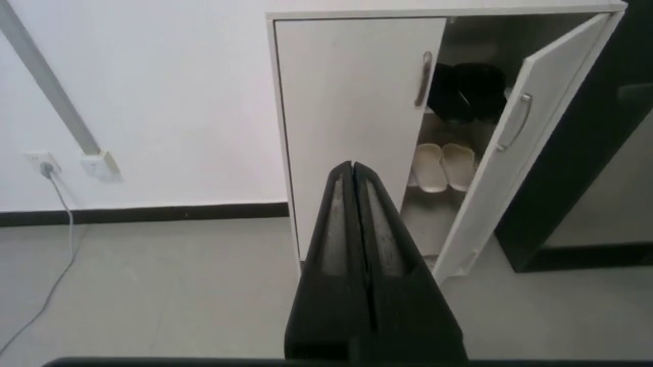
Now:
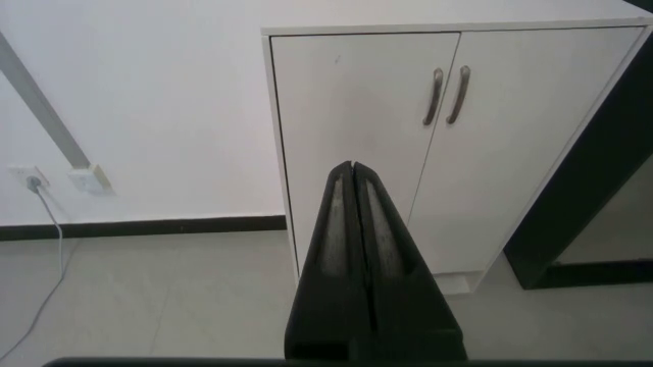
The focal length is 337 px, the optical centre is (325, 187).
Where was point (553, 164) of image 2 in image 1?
[537, 145]
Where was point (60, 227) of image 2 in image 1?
[71, 213]
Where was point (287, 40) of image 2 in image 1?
[290, 24]
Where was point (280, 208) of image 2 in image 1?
[282, 195]
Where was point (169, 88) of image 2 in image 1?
[178, 76]
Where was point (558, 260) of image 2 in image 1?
[546, 243]
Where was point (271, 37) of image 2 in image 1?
[275, 21]
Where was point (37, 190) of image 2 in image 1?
[49, 175]
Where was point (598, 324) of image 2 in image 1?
[585, 305]
